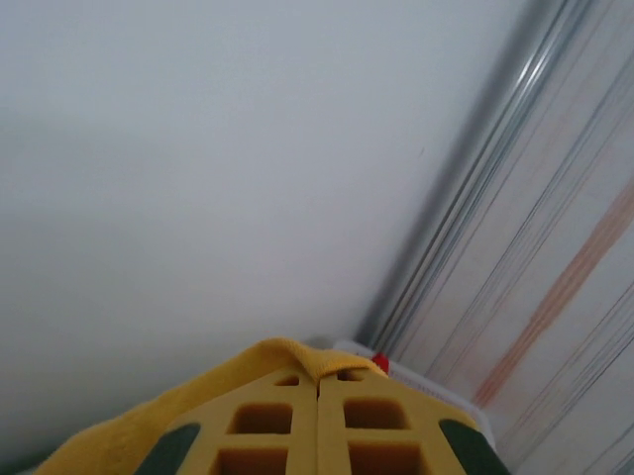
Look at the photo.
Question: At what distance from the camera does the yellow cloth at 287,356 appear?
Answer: ~8.5 centimetres.

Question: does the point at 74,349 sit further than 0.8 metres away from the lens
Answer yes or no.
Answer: No.

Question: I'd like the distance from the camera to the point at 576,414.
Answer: ~68.1 centimetres.

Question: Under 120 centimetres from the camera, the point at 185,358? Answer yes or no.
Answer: Yes.

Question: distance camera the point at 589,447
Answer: ~66.7 centimetres.

